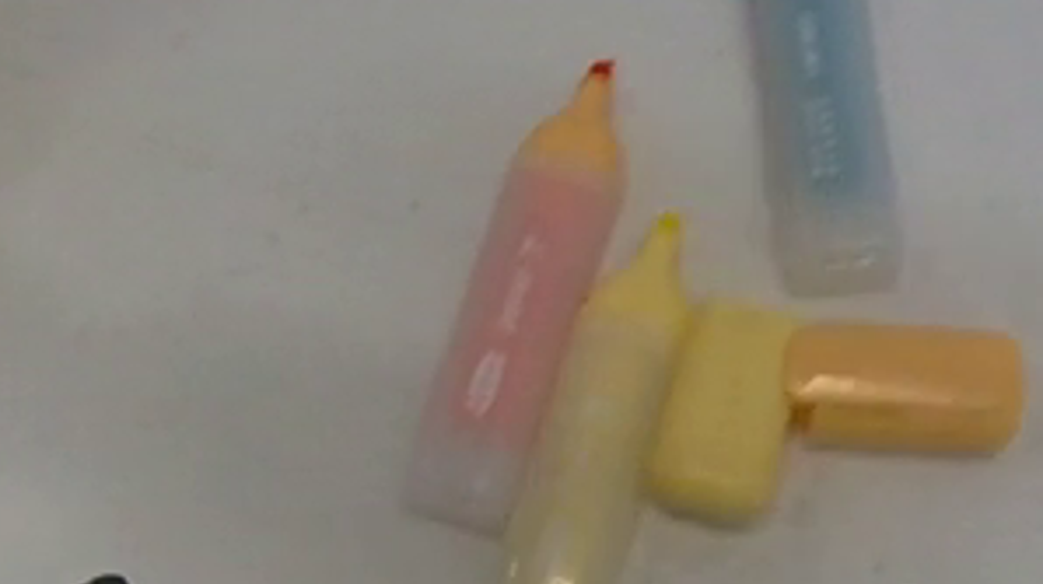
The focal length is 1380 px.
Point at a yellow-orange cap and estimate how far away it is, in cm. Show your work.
Pixel: (866, 382)
Endpoints: (784, 382), (1022, 394)
Apparent size = sqrt((1022 - 784)^2 + (394 - 382)^2) = 238 px
Physical size ≈ 4.5 cm
Distance = focal length * physical size / apparent size = 1380 * 4.5 / 238 = 26.1 cm
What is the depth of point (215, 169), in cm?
30.6
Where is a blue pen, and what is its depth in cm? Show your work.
Pixel: (834, 222)
Endpoints: (755, 34), (869, 21)
Apparent size = sqrt((869 - 755)^2 + (34 - 21)^2) = 115 px
Physical size ≈ 2.4 cm
Distance = focal length * physical size / apparent size = 1380 * 2.4 / 115 = 28.8 cm
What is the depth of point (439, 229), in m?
0.296
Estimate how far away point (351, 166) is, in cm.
30.2
